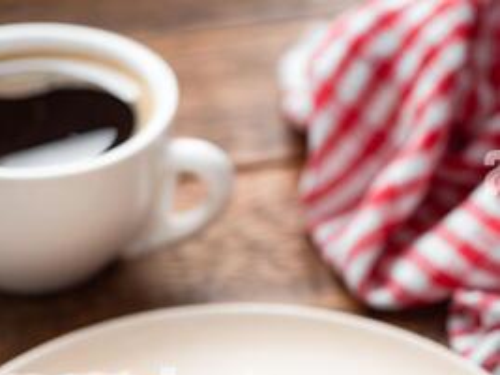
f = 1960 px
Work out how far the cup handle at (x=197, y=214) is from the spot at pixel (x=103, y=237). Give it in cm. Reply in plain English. The cup handle at (x=197, y=214) and the spot at pixel (x=103, y=237) sit about 4.6cm from each other.
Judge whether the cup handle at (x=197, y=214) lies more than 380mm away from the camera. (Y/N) Y
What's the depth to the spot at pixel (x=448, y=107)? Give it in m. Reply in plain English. The depth of the spot at pixel (x=448, y=107) is 0.728m.
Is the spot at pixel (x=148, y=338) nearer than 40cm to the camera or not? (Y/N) N
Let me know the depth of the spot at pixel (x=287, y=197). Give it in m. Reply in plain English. The camera sees the spot at pixel (x=287, y=197) at a depth of 0.769m.
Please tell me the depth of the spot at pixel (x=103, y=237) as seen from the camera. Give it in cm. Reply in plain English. Measured from the camera, the spot at pixel (x=103, y=237) is 70.0cm away.
